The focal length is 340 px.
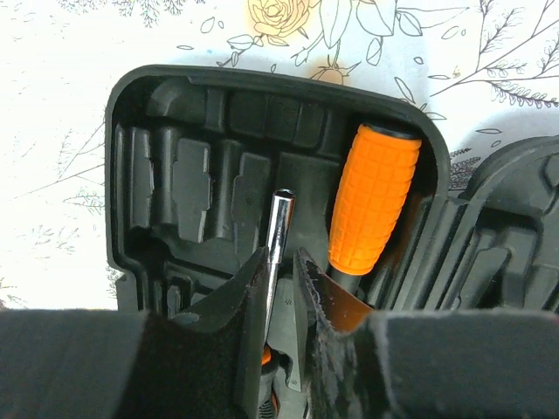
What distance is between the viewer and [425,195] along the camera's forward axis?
12.9 cm

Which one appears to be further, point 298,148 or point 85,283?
point 85,283

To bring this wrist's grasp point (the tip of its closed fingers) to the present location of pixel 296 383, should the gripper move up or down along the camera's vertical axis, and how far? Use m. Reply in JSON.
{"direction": "down", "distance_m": 0.078}

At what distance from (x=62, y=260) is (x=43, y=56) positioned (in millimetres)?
133

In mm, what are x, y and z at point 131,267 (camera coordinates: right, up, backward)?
(-82, -29, -185)

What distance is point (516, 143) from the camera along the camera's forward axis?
134 millimetres

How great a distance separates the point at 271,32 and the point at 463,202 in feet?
0.345

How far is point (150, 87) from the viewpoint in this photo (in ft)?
0.500

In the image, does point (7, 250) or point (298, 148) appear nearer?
point (298, 148)

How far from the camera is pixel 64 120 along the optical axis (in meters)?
0.190

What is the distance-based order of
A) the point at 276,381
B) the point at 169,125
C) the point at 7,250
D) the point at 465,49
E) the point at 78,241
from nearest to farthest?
1. the point at 465,49
2. the point at 169,125
3. the point at 276,381
4. the point at 78,241
5. the point at 7,250

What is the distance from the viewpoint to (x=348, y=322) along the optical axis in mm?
71

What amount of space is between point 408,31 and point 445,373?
0.454ft

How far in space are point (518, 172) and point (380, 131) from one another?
0.057 metres

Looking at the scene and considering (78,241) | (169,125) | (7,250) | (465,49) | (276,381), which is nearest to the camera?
(465,49)

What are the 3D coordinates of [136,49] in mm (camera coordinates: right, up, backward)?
(-70, 79, -163)

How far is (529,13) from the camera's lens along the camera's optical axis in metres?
0.121

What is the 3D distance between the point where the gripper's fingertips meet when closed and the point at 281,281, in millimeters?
18

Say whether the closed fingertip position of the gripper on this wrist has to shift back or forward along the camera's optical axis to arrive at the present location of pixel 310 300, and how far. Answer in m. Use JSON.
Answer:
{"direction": "back", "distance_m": 0.061}

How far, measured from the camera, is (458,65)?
5.23 inches

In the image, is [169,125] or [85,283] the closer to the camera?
[169,125]

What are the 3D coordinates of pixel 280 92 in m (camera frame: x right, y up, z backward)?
(-0.001, 0.047, -0.132)

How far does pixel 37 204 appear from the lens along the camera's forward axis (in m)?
0.222

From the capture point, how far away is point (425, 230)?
0.435 feet

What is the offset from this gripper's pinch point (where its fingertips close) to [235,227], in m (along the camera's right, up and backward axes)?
(-0.021, 0.012, -0.009)

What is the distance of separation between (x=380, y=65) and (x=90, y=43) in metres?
0.141

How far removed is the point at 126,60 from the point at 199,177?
7.1cm
